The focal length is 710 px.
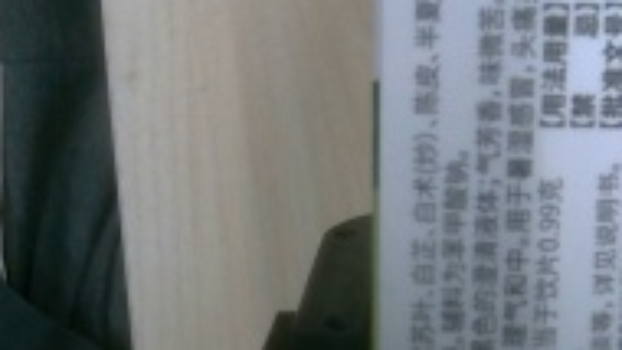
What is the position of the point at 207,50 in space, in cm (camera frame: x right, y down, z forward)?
(-2.2, -2.7, 16.5)

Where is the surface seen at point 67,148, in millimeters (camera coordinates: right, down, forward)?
(-85, -9, 268)

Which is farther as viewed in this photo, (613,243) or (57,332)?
(57,332)

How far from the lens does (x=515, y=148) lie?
0.063 metres

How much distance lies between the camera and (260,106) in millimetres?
165

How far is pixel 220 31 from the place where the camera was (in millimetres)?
164

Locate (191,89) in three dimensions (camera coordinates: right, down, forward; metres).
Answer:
(-0.026, -0.019, 0.166)

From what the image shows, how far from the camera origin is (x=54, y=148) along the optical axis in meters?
0.266

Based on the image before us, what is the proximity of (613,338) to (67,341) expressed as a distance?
0.236m

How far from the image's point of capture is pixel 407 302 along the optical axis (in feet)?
0.215

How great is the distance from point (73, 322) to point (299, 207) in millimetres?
143

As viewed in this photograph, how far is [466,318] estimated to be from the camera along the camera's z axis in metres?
0.064

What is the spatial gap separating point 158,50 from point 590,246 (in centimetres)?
12.4

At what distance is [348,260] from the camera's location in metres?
0.098

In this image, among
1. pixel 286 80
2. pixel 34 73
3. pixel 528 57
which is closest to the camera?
pixel 528 57

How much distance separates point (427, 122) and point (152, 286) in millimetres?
122

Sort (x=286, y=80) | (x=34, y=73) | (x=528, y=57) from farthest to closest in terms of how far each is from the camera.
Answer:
(x=34, y=73) → (x=286, y=80) → (x=528, y=57)

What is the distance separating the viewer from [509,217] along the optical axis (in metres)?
0.063

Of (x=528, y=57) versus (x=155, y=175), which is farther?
(x=155, y=175)

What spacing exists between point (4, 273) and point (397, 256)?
22.9 centimetres

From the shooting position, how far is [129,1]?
0.166 meters

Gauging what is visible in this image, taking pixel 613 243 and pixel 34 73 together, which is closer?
pixel 613 243
